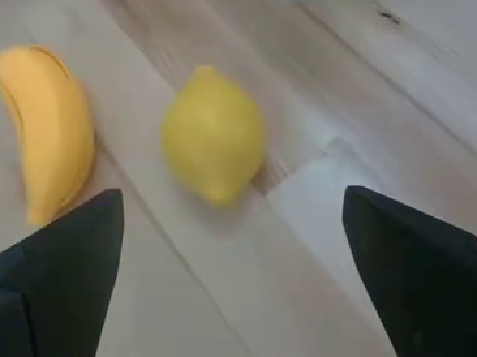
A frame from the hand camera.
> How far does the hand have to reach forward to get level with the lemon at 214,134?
I'd say 53 mm.
